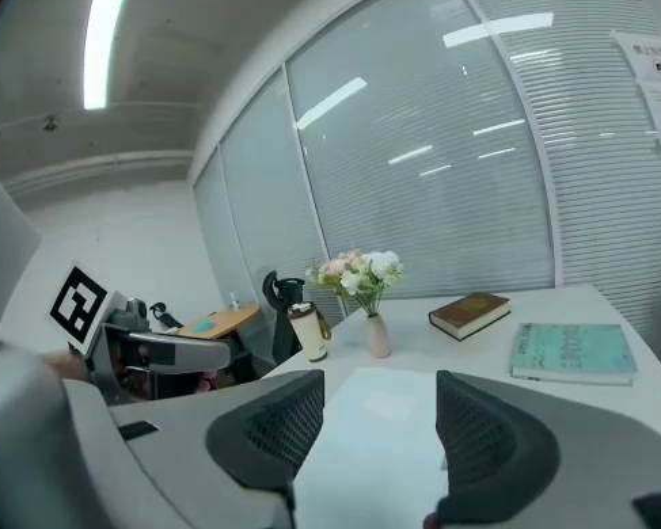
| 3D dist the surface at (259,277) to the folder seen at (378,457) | 179.9cm |
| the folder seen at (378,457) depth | 22.0cm |
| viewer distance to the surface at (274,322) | 192.5cm |
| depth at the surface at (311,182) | 119.6cm |
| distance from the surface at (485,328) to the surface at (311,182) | 114.1cm |
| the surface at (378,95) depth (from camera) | 80.4cm |
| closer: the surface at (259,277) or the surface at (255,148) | the surface at (255,148) |
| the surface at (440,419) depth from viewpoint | 8.6cm |
